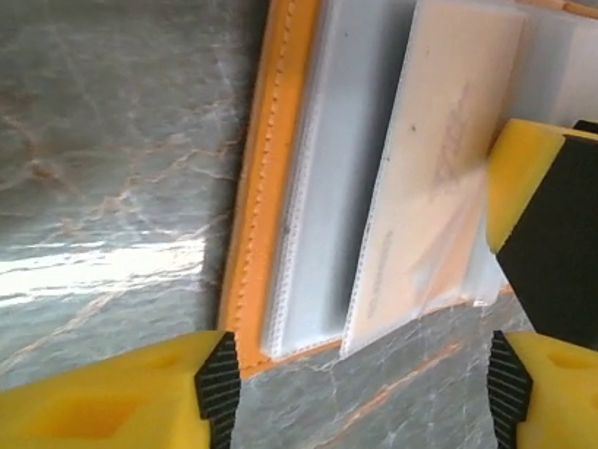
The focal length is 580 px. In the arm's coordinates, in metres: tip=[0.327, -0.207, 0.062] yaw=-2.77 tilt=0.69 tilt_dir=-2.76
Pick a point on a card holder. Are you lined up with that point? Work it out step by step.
Card holder: pixel (260, 171)
Going straight down, the gripper lands at: (230, 235)
Offset right in the picture: about 0.009 m
Offset up in the picture: about 0.014 m
Picture right, in the arm's axes = (cos(yaw), sin(yaw)) = (cos(-2.77), sin(-2.77)) = (-0.932, -0.363)
Picture up, in the arm's axes = (-sin(yaw), cos(yaw)) = (0.363, -0.932)
Move = offset right * picture right + offset up * picture up = 0.009 * (-0.932, -0.363) + 0.014 * (0.363, -0.932) = (-0.003, -0.016) m
Target = tip + move = (0.327, -0.207) + (-0.003, -0.016) = (0.324, -0.223) m
Length of the move = sqrt((-0.003)^2 + (-0.016)^2) = 0.016 m
Lined up (within 0.02 m)? 0.016 < 0.02, so yes
